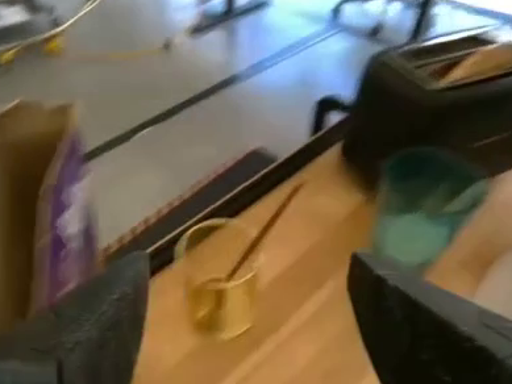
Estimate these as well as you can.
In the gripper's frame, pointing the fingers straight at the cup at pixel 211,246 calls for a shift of 0.3 inches left and 7.6 inches down.
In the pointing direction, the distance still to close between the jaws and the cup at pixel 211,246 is 15.3 inches.
